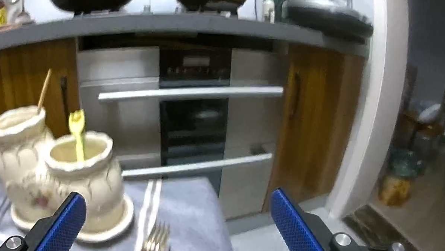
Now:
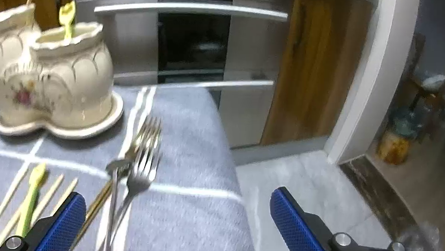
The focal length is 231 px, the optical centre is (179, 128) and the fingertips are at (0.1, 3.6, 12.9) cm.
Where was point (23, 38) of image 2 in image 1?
[38, 148]
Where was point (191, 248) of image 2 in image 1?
out of view
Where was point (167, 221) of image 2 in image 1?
out of view
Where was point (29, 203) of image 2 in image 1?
out of view
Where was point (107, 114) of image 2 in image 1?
[120, 218]
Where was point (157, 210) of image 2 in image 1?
out of view
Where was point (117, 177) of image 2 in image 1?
out of view
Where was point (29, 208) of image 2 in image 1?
out of view
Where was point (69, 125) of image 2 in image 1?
[86, 229]
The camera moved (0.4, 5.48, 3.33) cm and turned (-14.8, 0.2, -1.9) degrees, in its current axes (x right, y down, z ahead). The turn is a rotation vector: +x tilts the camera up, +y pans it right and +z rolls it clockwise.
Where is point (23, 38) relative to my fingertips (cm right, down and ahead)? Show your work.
Match in image 1: (38, 148)
Lens distortion: too large to triangulate
Depth ≈ 19.0 cm
Right of the camera ≈ -16.4 cm
Down from the camera ≈ -9.5 cm
From the fingertips = (right, down, depth) − fingertips = (-16.4, -9.5, 19.0) − (0.1, 3.6, 12.9) = (-16.5, -13.1, 6.1) cm
Would the fingertips close on that exact spot? no
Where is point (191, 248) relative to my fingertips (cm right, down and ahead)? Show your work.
Match in image 1: out of view, so can't triangulate
Depth ≈ 15.8 cm
Right of the camera ≈ 0.9 cm
Down from the camera ≈ 9.1 cm
From the fingertips = (right, down, depth) − fingertips = (0.9, 9.1, 15.8) − (0.1, 3.6, 12.9) = (0.8, 5.5, 2.9) cm
Would the fingertips close on that exact spot? no
